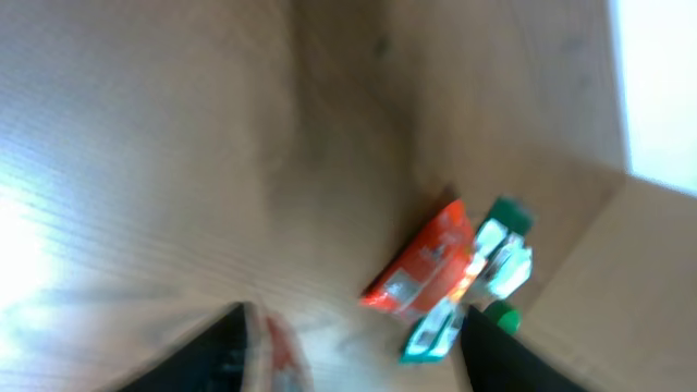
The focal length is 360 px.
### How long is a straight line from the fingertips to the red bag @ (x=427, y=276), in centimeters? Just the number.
34.3

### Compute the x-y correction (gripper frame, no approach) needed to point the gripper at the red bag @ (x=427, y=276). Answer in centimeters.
right 9.1; down 19.8

